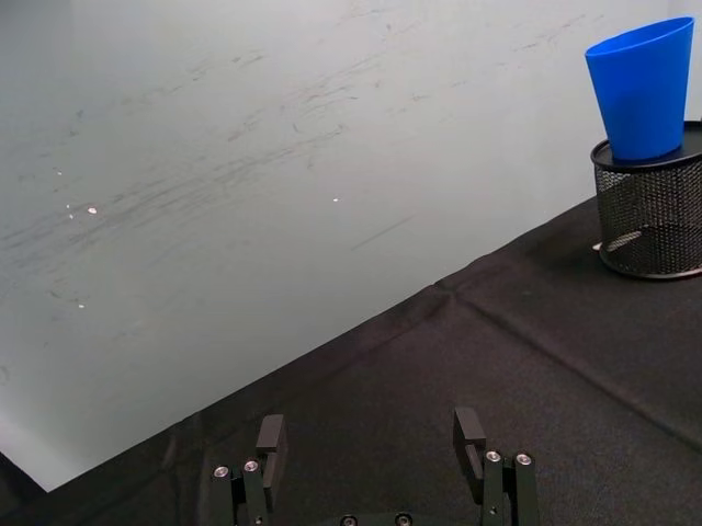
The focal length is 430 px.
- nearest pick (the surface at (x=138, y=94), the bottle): can't see any bottle
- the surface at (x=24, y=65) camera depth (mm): 520
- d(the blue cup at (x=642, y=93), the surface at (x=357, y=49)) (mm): 450
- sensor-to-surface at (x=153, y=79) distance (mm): 568
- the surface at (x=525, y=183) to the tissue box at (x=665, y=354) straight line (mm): tissue box not visible
